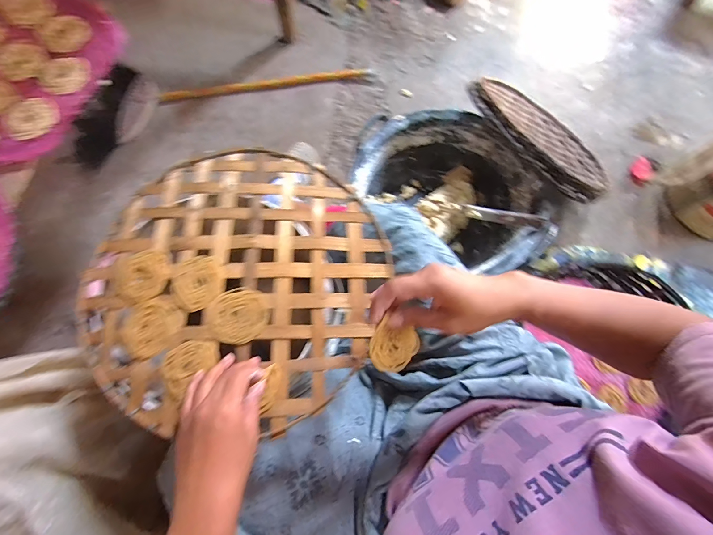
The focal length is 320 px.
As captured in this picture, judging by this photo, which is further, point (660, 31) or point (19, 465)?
point (660, 31)

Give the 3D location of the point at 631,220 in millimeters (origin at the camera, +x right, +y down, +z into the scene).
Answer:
(730, -125, 859)

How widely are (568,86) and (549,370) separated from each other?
0.927 meters

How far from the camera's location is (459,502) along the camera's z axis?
0.251 m

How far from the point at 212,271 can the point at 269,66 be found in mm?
838

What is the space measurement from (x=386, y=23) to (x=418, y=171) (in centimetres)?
56.8

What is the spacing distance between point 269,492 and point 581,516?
371 millimetres

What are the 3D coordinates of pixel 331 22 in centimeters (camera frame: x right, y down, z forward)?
(-8.3, -79.0, 103.0)

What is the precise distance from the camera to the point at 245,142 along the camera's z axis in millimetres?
912

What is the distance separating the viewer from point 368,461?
0.458 m

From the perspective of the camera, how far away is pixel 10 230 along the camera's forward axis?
1.601 ft

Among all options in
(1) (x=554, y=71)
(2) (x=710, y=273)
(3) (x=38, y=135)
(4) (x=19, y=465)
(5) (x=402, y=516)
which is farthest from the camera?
(1) (x=554, y=71)

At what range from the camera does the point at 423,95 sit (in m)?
0.959

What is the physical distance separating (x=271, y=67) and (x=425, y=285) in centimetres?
98.5

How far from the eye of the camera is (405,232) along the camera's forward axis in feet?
1.644

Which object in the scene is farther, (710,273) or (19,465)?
(710,273)

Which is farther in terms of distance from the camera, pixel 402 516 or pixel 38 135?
pixel 38 135

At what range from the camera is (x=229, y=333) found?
39.7cm

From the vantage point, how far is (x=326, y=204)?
0.467 metres

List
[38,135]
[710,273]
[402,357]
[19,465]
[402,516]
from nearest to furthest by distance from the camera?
1. [402,516]
2. [402,357]
3. [19,465]
4. [38,135]
5. [710,273]

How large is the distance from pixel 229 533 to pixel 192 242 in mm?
331

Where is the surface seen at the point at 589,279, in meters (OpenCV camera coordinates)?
(0.606, 0.030, 0.839)

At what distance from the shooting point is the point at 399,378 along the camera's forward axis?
0.517 meters
